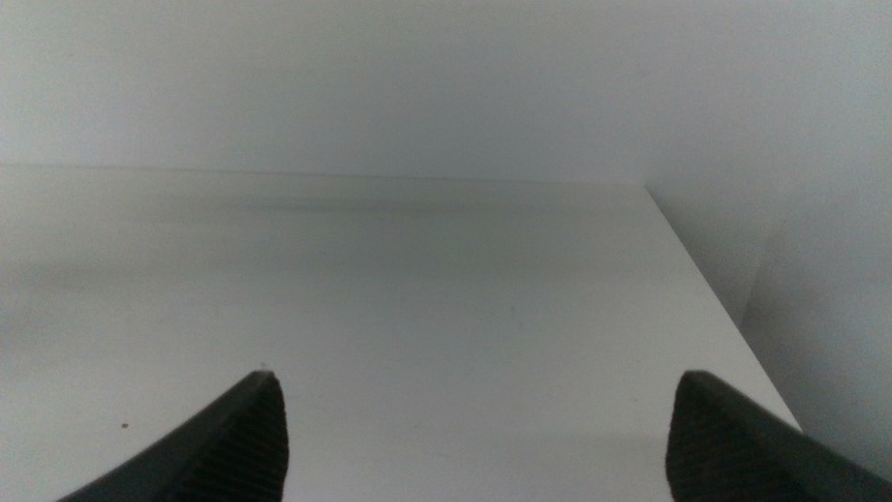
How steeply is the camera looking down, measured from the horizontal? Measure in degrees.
28

